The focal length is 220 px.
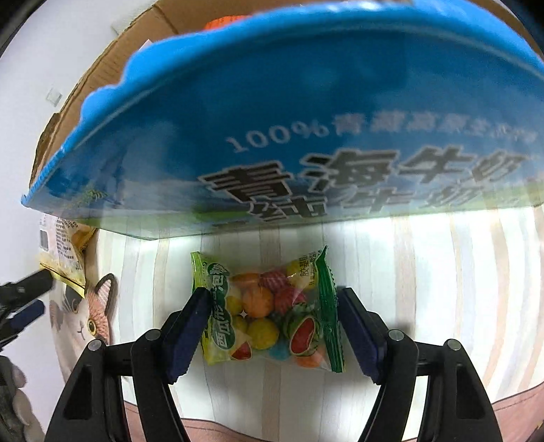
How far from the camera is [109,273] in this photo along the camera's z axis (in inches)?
6.13

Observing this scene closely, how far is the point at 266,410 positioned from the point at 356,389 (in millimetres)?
63

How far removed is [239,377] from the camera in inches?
4.49

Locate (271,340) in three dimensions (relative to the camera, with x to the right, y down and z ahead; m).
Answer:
(0.000, 0.055, 0.090)

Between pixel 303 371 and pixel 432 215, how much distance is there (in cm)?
12.2

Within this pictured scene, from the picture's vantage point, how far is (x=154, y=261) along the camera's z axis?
0.146 meters

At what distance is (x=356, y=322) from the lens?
2.91 inches

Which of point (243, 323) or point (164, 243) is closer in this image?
point (243, 323)

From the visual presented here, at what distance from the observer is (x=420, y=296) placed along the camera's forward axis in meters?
0.096

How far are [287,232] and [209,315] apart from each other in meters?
0.063

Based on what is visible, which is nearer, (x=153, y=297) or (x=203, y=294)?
(x=203, y=294)

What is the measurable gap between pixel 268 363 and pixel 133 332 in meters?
0.121

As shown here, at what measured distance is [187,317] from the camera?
7.5 centimetres

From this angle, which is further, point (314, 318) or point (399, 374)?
point (314, 318)

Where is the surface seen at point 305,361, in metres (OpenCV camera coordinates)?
(0.016, 0.065, 0.085)

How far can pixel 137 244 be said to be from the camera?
6.03 inches

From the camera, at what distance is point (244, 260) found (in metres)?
0.130
